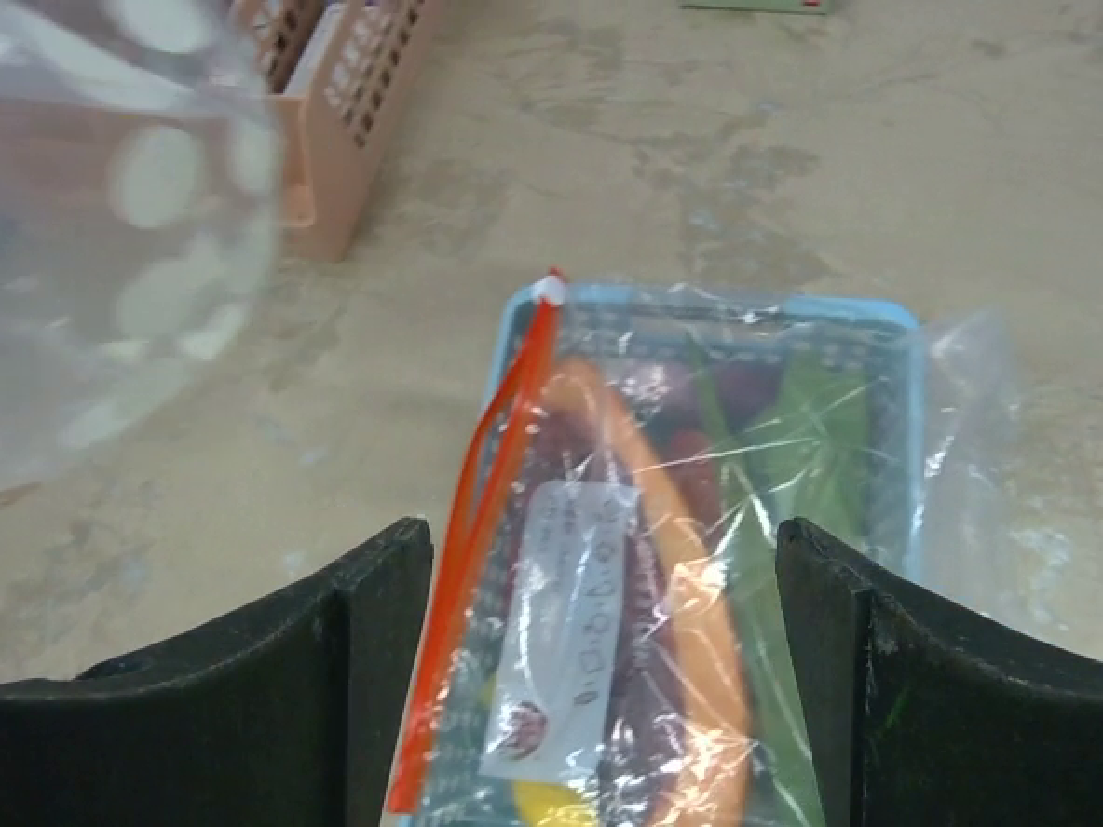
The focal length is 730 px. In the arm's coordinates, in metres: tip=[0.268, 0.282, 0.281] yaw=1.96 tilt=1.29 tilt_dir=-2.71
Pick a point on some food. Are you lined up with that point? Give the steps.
Food: at (647, 500)
Going straight down, the gripper lands at: (678, 656)
Offset right in the image ≈ -0.011 m
Offset up in the image ≈ 0.073 m
Image right, in the arm's axes = (cos(yaw), sin(yaw)) = (cos(1.96), sin(1.96)) = (-0.379, 0.925)
Image up, in the arm's axes = (-sin(yaw), cos(yaw)) = (-0.925, -0.379)
Move = offset right · image right + offset up · image up = -0.011 · (-0.379, 0.925) + 0.073 · (-0.925, -0.379) = (-0.063, -0.038) m
Goal = tip + move = (0.268, 0.282) + (-0.063, -0.038) = (0.205, 0.244) m
Length of the move = √((-0.063)² + (-0.038)²) = 0.074 m
Lined up (within 0.02 m)? 0.074 ≥ 0.02, so no
